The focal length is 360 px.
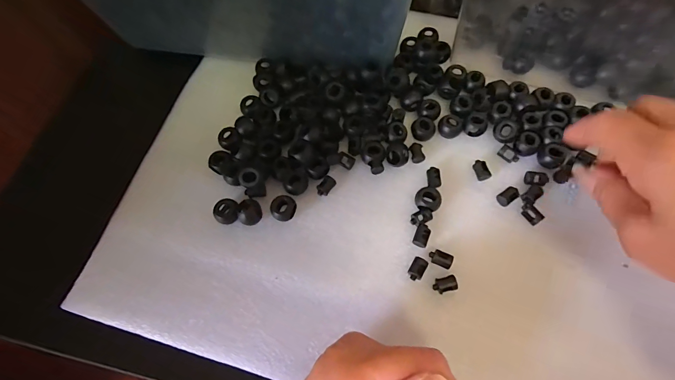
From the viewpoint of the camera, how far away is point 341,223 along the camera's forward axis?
25.1 cm

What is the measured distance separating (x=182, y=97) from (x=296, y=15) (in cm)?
11.0

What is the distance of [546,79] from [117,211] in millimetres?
341

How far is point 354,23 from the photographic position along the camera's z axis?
0.26 m

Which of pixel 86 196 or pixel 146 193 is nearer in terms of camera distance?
pixel 146 193

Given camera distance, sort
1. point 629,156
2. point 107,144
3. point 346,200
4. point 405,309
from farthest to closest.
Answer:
point 107,144 > point 346,200 > point 405,309 > point 629,156

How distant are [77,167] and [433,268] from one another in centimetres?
38.3

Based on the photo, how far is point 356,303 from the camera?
0.755 ft

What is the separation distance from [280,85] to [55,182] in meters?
0.28

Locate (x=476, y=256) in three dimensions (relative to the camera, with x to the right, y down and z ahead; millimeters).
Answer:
(92, 44, 238)

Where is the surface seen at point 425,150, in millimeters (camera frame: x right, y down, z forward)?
(65, -29, 265)

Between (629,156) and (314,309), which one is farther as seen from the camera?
(314,309)

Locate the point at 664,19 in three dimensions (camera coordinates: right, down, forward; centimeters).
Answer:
(24.3, -12.7, 26.7)

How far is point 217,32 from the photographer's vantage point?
301 mm

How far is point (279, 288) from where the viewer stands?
0.24 m

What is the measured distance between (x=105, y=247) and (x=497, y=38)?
347 mm

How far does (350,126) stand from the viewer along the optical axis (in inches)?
10.84

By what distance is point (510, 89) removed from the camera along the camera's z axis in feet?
0.90

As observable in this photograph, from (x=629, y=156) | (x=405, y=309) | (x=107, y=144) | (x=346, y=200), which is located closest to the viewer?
(x=629, y=156)

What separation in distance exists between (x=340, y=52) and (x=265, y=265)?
171 mm

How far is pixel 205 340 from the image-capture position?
226mm

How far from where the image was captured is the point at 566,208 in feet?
0.80
